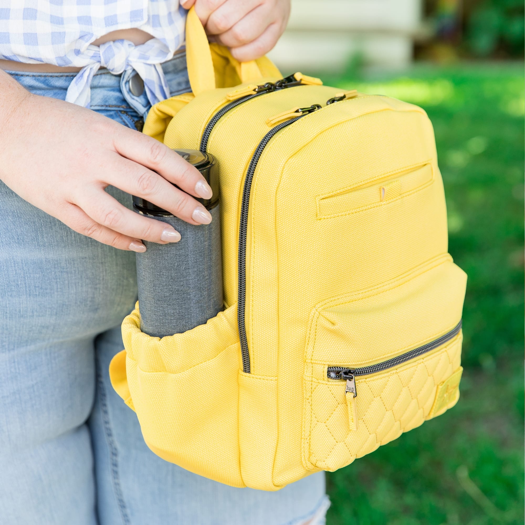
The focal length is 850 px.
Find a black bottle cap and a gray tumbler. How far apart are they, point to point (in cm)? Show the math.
Black bottle cap: pixel (206, 172), depth ~ 62.3 cm
Gray tumbler: pixel (181, 264), depth ~ 62.6 cm
Offset in the image plane ~ 7.0 cm
Depth offset = 62.6 - 62.3 = 0.3 cm
Distance = sqrt(offset in the image plane**2 + depth offset**2) = sqrt(7.0**2 + 0.3**2) = 7.0 cm
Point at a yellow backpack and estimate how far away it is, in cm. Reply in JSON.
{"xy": [300, 281], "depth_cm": 65.2}
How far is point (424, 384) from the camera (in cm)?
73.6
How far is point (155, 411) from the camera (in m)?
0.660
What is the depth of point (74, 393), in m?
0.738
